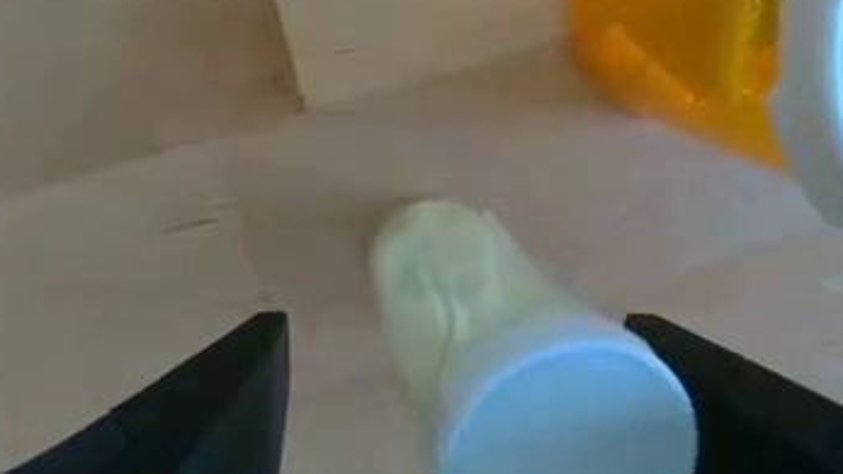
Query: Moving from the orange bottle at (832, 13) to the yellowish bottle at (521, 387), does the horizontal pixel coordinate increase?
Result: No.
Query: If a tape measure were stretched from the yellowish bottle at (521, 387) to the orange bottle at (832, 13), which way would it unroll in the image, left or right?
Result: Right.
